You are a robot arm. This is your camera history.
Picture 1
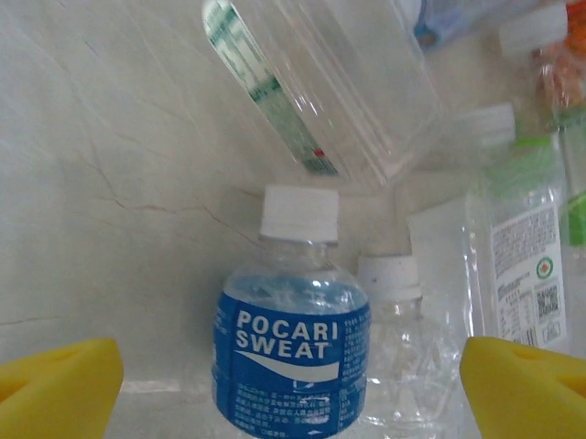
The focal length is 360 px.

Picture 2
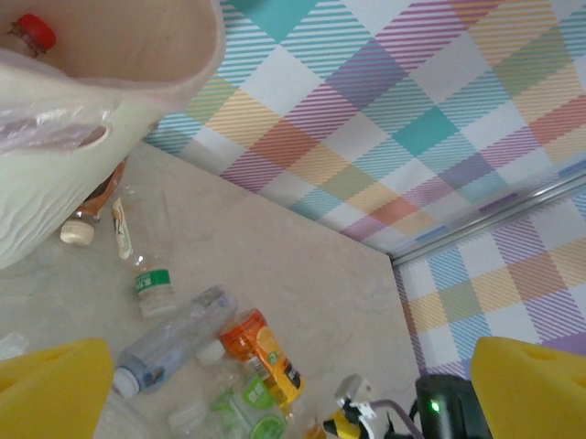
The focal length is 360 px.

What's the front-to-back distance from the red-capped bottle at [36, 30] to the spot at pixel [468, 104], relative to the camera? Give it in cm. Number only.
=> 24.9
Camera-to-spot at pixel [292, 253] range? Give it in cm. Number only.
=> 69.9
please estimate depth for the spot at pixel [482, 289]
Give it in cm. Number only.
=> 85.6
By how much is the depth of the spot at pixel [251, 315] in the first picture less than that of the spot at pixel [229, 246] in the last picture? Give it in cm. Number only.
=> 46.5
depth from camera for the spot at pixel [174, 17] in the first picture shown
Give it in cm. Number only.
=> 14.6
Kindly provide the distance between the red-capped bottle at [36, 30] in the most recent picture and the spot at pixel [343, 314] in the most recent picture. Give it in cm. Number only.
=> 64.3
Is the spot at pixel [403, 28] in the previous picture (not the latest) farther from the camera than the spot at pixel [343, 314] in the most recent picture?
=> nope
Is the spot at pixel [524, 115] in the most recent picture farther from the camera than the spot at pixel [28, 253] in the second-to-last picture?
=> yep
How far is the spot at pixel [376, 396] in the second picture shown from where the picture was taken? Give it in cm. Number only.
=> 44.2
